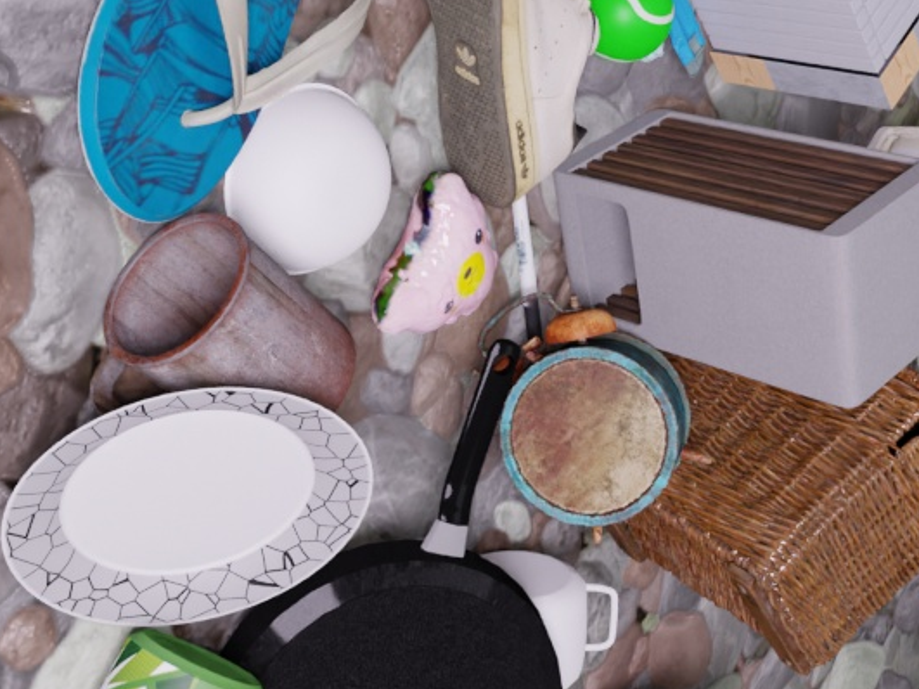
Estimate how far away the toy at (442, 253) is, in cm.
96.0
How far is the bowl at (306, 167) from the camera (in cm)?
88.7
